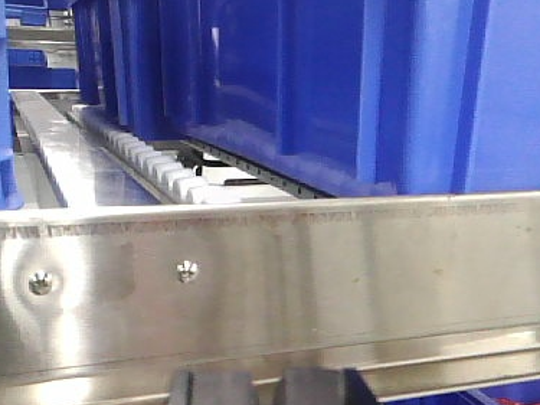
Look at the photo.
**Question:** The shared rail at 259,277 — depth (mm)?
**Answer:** 296

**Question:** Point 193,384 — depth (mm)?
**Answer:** 105

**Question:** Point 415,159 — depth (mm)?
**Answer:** 338

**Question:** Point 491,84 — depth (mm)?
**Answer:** 337

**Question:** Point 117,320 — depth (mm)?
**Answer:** 275

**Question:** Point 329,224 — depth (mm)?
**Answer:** 298

